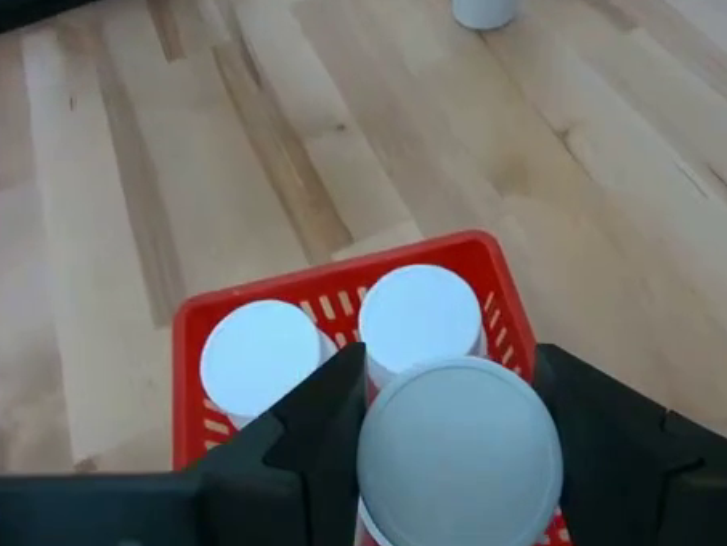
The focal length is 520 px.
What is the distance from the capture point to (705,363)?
19.8 centimetres

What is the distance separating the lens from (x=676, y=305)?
8.31 inches

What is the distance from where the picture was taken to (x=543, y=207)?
245 mm

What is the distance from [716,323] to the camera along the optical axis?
0.204 meters

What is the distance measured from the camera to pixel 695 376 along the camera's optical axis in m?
0.196

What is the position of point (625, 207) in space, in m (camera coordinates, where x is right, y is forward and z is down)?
(0.124, 0.238, -0.031)

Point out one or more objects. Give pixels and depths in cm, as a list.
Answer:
- cap (459, 455): 8.6 cm

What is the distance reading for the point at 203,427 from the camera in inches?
6.26

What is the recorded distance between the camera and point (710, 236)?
22.4 cm

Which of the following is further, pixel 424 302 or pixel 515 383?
pixel 424 302

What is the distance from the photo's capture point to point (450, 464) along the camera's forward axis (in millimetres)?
86

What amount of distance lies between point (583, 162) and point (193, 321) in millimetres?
199

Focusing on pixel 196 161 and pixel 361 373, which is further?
pixel 196 161

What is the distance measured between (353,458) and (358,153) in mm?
211

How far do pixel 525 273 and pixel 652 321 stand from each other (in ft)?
0.185

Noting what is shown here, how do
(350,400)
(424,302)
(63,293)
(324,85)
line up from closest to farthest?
1. (350,400)
2. (424,302)
3. (63,293)
4. (324,85)

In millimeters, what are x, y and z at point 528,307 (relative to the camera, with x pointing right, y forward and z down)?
(72, 222, 15)

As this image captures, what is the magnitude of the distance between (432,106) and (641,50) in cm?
12.5
